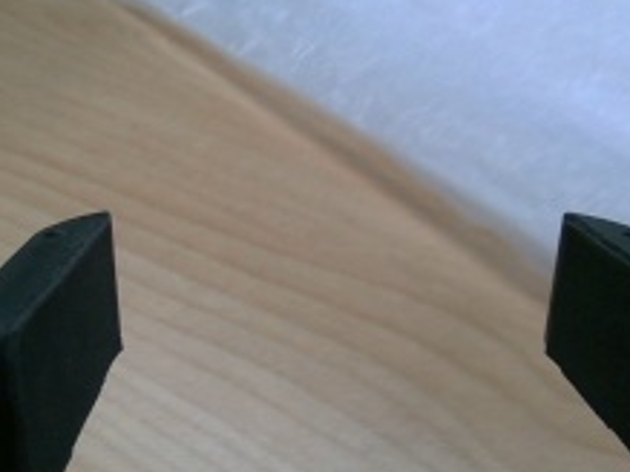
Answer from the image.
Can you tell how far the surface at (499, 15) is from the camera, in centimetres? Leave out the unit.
30.7
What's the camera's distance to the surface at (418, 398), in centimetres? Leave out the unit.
16.1
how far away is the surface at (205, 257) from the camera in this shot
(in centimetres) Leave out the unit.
20.0
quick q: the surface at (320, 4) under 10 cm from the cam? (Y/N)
N
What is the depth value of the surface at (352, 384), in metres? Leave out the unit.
0.165
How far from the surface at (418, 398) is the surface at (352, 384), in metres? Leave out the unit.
0.017
